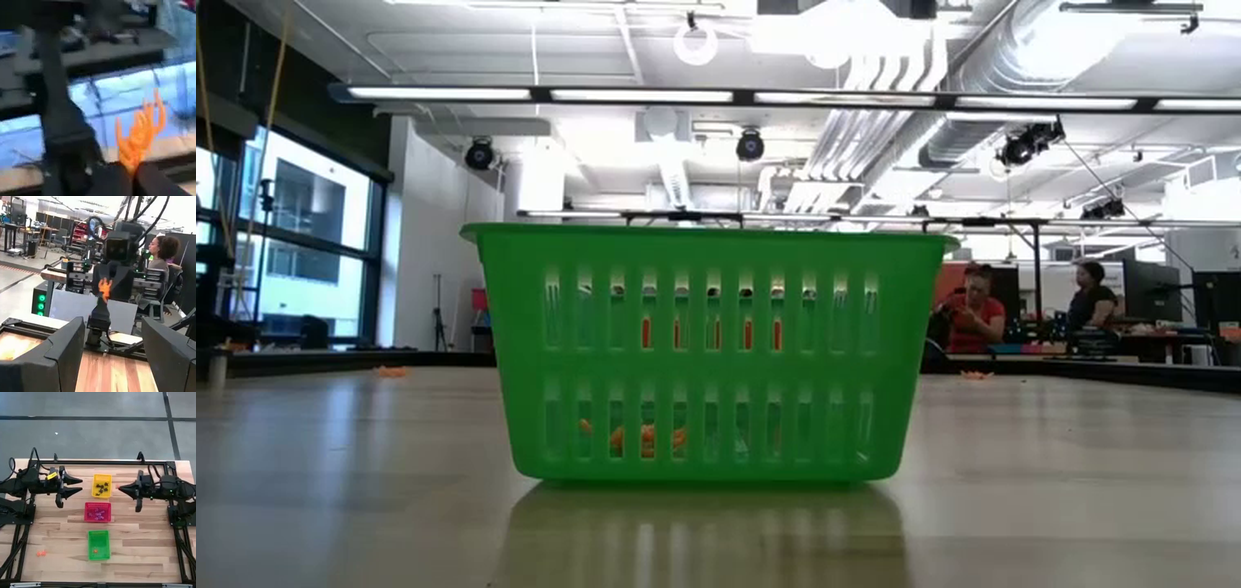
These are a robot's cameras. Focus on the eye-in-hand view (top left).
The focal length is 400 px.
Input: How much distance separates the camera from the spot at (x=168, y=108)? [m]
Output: 2.98
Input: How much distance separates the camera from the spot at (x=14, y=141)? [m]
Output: 2.84
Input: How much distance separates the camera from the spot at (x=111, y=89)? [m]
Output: 3.50
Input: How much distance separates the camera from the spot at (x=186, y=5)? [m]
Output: 2.72
